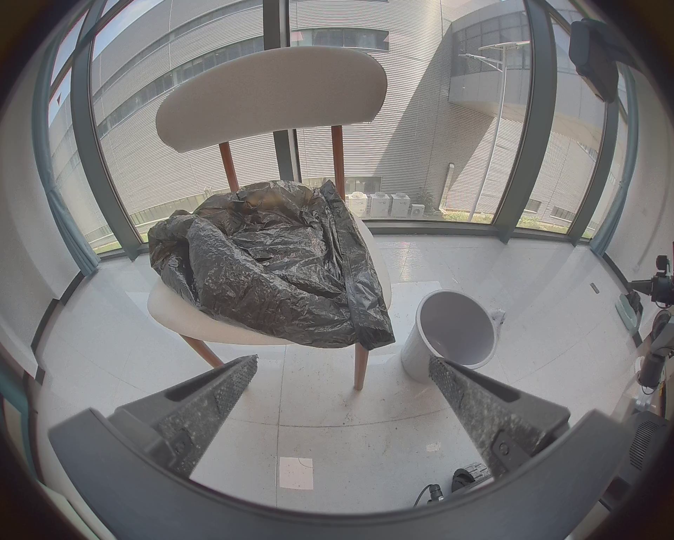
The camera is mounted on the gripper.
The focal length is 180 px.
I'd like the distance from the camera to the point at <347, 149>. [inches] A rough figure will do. 34 in.
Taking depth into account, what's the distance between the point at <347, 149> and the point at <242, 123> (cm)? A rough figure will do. 70 cm.
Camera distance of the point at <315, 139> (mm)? 805 mm.
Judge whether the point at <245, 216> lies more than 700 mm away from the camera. Nope.
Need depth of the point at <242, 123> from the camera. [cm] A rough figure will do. 29 cm.
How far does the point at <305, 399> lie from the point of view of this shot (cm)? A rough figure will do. 48 cm.
